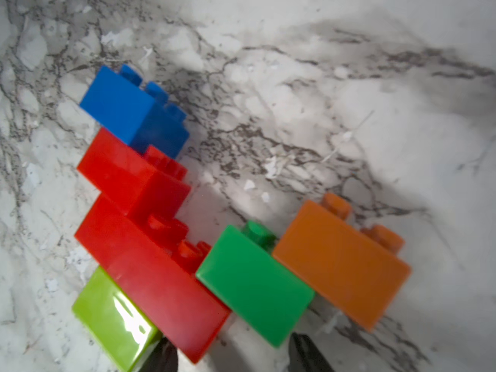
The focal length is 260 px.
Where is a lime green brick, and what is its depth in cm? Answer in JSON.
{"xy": [113, 317], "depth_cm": 9.4}
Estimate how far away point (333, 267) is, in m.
0.07
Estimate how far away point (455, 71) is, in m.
0.10
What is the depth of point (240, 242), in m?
0.08
